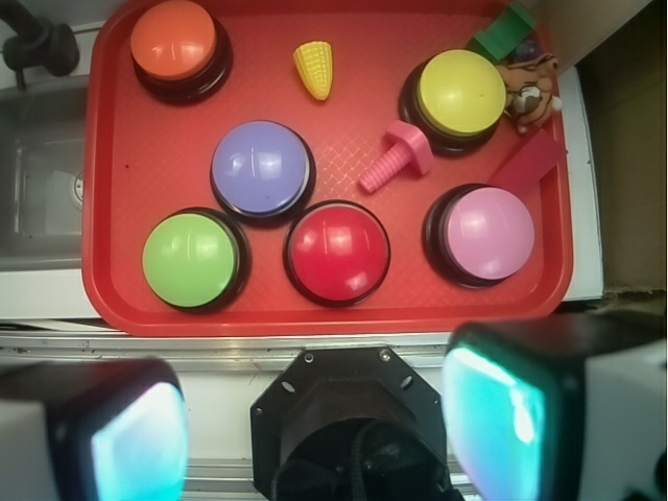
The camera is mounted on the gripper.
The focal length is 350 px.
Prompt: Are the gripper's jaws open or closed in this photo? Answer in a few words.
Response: Open

Prompt: How far into the scene is the corn cob near <314, 69>, counting from the camera, in centimeters? Digits only.
Response: 27.6

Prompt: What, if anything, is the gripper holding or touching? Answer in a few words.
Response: Nothing

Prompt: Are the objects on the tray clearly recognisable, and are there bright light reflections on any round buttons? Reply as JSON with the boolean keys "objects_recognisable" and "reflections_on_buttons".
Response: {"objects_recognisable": true, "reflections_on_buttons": true}

